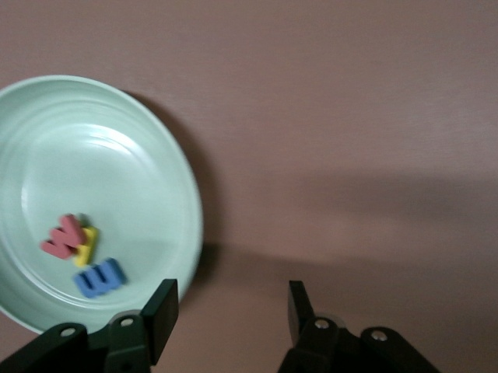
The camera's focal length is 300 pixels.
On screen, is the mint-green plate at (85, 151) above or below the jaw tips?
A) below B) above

B

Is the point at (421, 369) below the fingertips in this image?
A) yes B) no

A

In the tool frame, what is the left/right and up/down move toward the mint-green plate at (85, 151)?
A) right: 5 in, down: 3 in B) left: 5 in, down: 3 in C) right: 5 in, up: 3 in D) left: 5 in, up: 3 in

D

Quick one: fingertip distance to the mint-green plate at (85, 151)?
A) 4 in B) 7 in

B

